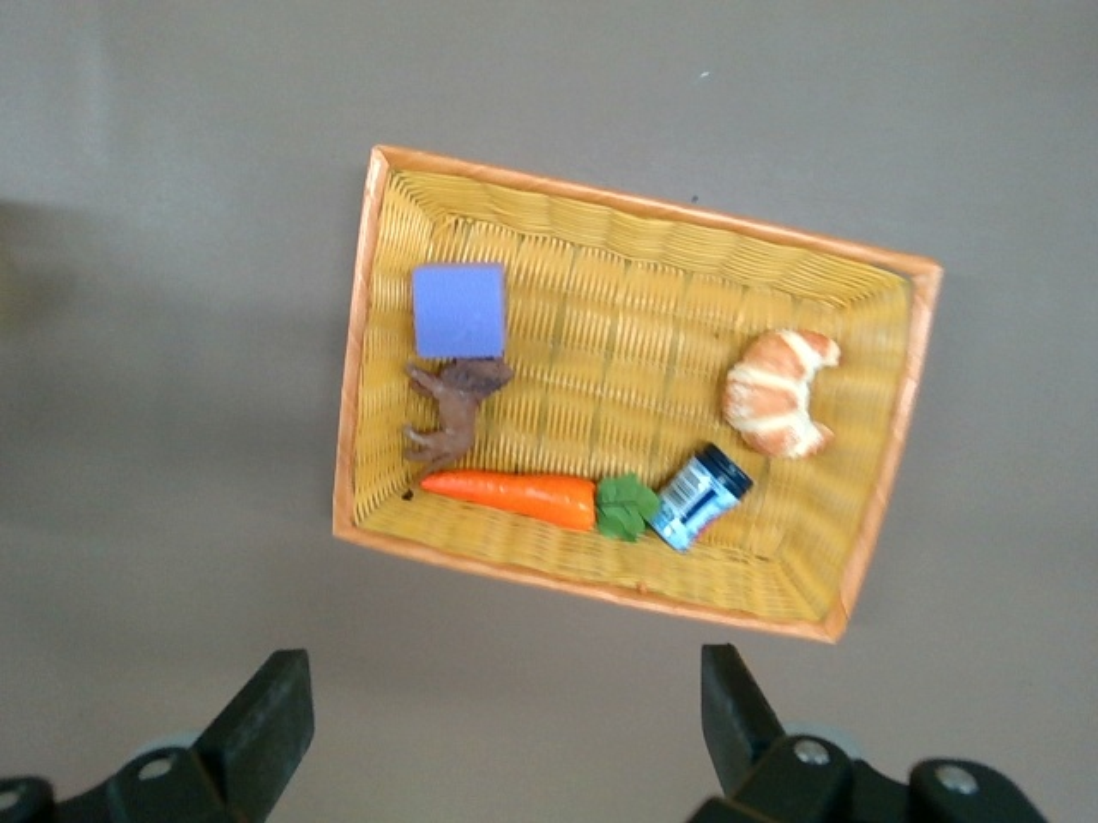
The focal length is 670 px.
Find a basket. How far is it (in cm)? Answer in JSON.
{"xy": [639, 295], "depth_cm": 50.7}
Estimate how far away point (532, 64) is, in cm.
48.1
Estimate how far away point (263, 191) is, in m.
0.50
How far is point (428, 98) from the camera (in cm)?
48.8
